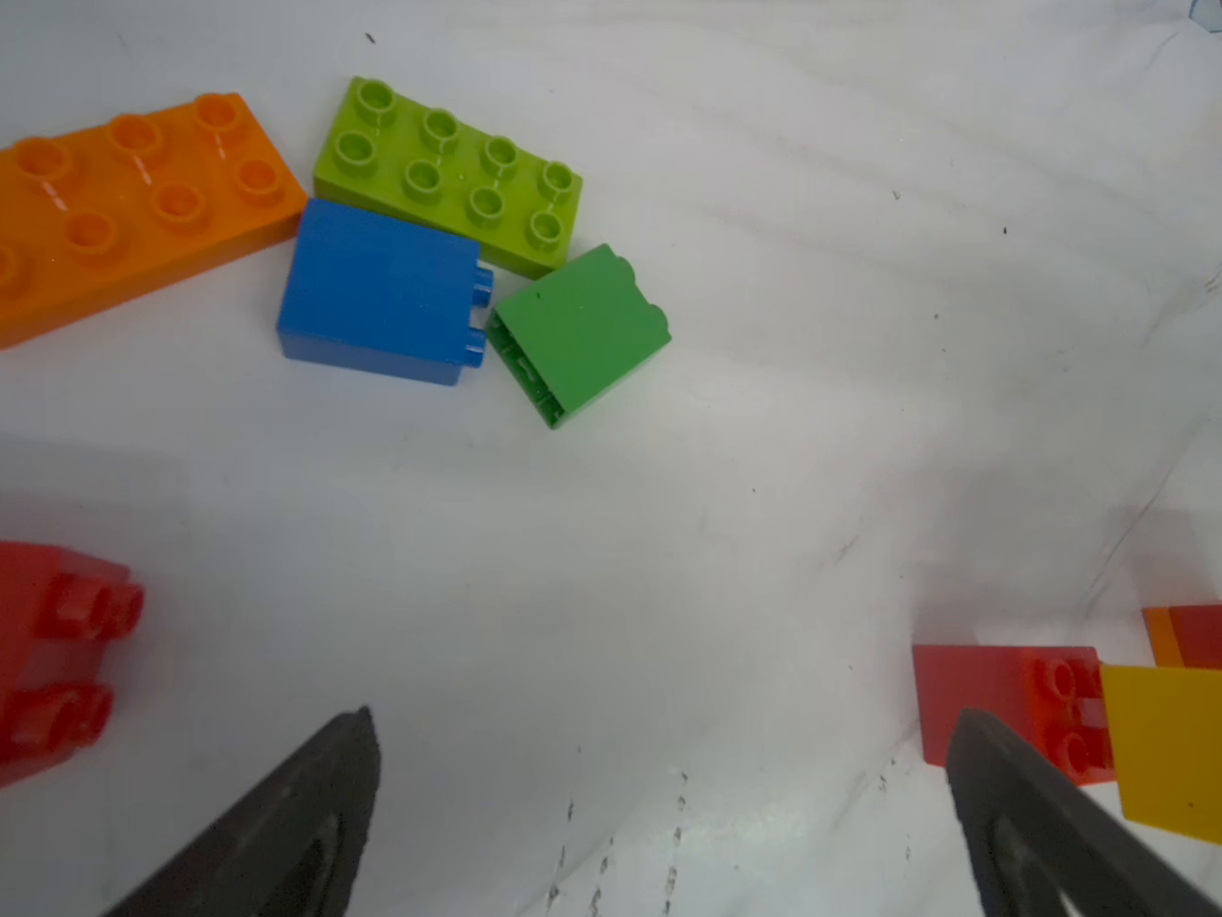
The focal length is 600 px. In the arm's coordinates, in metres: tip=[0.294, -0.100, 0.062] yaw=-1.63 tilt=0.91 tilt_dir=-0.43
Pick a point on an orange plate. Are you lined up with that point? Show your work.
Orange plate: at (86, 210)
Going straight down, the gripper lands at: (567, 717)
Gap right in the picture ≈ -0.106 m
Gap up in the picture ≈ 0.089 m
Picture right, in the arm's axes = (cos(yaw), sin(yaw)) = (cos(-1.63), sin(-1.63)) = (-0.059, -0.998)
Picture up, in the arm's axes = (-sin(yaw), cos(yaw)) = (0.998, -0.059)
Move = gap right × picture right + gap up × picture up = -0.106 × (-0.059, -0.998) + 0.089 × (0.998, -0.059) = (0.095, 0.101) m
Goal = tip + move = (0.294, -0.100) + (0.095, 0.101) = (0.389, 0.001) m
Distance to move = √(0.095² + 0.101²) = 0.139 m
Lined up (within 0.02 m)? 0.139 ≥ 0.02, so no
